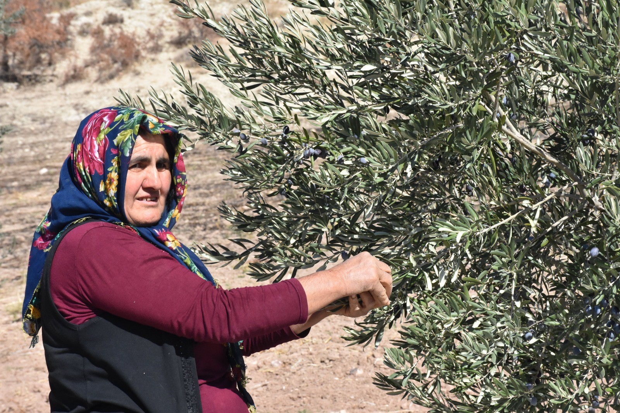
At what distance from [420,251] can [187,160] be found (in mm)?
11628

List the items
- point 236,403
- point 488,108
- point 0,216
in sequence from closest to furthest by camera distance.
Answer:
point 488,108 → point 236,403 → point 0,216

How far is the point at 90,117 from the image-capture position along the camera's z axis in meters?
2.14

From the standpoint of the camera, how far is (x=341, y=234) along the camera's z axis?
205cm

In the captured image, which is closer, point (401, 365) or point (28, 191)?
point (401, 365)

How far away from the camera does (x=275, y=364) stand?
5.32 meters

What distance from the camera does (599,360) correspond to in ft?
6.15

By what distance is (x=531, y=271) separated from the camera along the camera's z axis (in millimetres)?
2613

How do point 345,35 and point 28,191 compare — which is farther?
point 28,191

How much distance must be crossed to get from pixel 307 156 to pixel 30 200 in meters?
10.2

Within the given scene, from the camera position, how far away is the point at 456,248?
1.78 meters

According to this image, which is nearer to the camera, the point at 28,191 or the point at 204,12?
the point at 204,12

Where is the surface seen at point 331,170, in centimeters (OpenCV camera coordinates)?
(7, -11, 187)

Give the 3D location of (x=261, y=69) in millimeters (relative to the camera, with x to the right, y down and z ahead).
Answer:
(-181, -509, 2203)

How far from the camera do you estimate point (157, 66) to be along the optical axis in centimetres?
1903

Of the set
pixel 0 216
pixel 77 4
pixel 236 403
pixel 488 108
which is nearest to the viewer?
pixel 488 108

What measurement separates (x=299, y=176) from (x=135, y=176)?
58cm

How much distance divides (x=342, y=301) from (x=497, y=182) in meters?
0.70

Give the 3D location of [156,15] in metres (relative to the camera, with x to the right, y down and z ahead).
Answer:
(-6.00, -7.46, 23.09)

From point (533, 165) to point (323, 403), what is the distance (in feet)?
9.40

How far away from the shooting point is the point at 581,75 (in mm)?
1774

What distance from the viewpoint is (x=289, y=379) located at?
505cm

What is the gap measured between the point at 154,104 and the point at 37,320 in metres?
0.89
